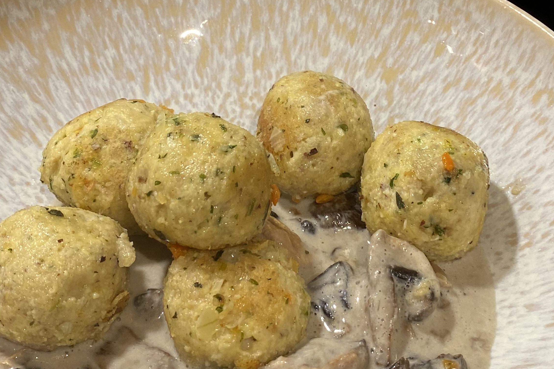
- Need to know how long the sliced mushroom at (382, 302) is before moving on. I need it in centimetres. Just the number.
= 3.9
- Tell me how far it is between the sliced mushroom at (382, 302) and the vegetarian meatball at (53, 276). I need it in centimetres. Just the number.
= 9.4
